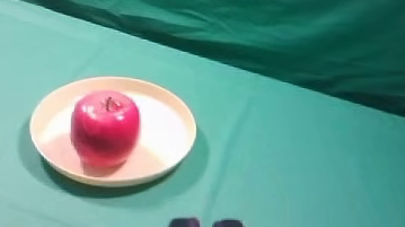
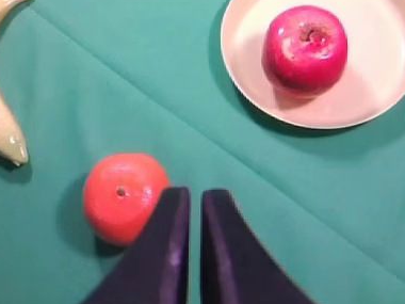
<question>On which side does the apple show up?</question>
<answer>Right.</answer>
